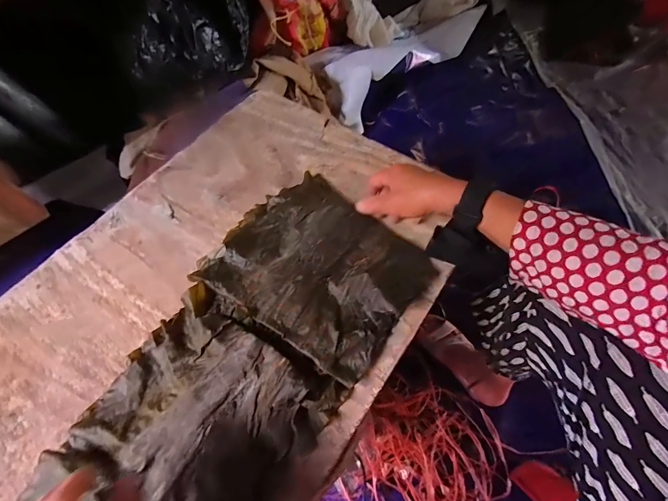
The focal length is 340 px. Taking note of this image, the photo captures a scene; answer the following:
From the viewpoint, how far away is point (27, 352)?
0.408m

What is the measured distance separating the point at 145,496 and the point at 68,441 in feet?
0.388

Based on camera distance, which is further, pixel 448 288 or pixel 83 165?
pixel 83 165

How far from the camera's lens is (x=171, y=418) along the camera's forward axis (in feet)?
1.145

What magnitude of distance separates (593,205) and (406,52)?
2.442ft

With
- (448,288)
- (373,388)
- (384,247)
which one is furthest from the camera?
(448,288)

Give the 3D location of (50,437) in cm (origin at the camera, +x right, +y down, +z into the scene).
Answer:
(-30.0, 19.8, 36.6)

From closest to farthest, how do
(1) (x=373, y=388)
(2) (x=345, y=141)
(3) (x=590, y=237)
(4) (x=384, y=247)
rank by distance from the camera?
(3) (x=590, y=237), (1) (x=373, y=388), (4) (x=384, y=247), (2) (x=345, y=141)

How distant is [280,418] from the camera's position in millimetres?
346

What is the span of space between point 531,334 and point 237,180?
1.457 feet

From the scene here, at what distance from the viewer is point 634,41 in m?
1.293

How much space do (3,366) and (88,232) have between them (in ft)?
0.603

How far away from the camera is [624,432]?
1.042 feet

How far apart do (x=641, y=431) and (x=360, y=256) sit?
32.0 centimetres

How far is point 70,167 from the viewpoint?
1.016 meters

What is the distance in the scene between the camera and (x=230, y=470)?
1.090 ft

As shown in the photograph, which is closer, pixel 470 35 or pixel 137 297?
pixel 137 297

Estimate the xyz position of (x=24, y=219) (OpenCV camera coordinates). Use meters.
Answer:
(-0.729, -0.073, 0.808)

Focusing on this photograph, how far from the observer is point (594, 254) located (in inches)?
10.97

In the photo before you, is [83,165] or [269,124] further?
[83,165]

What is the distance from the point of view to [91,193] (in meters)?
1.071

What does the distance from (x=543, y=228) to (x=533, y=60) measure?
1244mm

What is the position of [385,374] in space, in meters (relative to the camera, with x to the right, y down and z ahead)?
(0.057, 0.138, 0.376)
